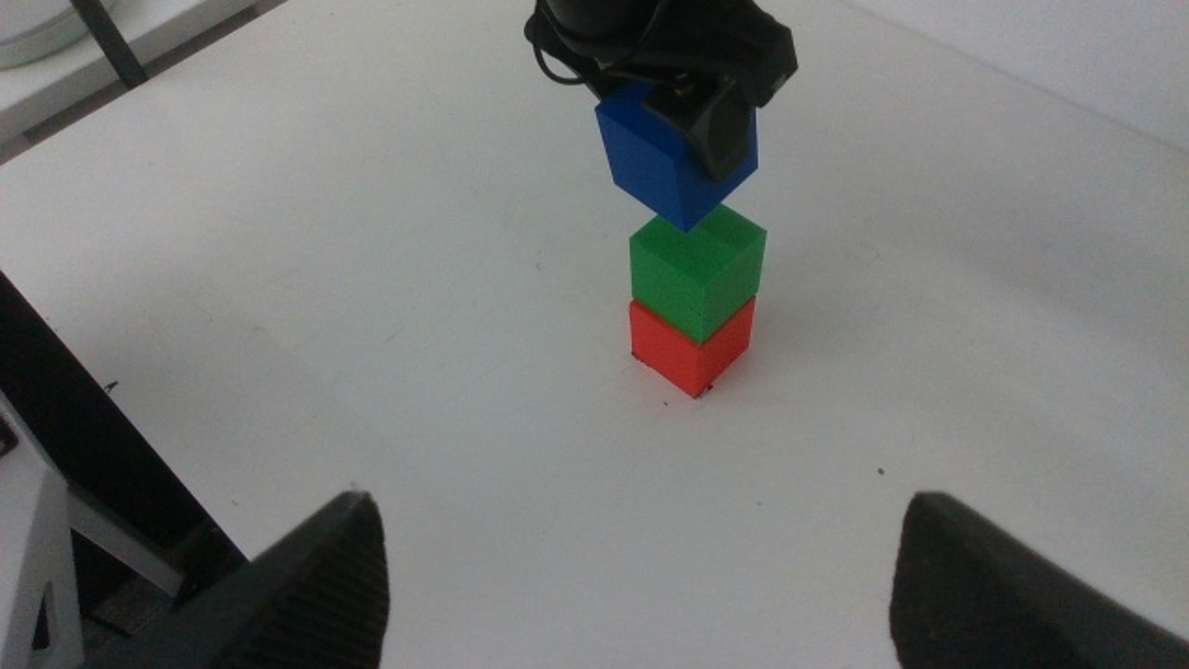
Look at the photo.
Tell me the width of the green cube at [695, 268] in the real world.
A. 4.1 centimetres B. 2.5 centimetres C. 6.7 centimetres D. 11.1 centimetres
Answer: C
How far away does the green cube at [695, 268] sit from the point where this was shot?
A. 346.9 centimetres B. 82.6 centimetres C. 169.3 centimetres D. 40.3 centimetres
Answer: D
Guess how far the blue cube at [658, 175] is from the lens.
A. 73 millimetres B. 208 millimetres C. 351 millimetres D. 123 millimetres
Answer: C
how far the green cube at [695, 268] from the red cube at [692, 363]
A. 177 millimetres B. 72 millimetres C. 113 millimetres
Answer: B
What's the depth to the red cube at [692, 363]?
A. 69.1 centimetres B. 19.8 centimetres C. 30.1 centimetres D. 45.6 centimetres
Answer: D
